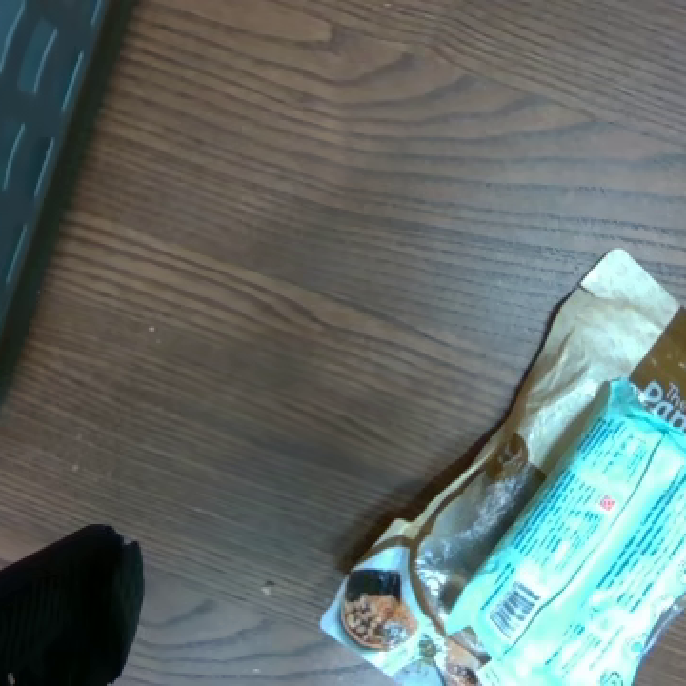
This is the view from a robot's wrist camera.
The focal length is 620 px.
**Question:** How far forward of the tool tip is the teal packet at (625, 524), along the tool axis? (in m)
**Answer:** About 0.123 m.

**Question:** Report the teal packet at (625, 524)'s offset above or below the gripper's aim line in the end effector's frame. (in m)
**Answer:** 0.105 m down.

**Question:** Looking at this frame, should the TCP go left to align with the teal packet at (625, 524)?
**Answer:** No.

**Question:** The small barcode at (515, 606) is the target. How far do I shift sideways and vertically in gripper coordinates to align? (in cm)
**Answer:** 3.7 cm to the right / 13.8 cm down.

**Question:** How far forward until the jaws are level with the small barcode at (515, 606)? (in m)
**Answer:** About 0.111 m.

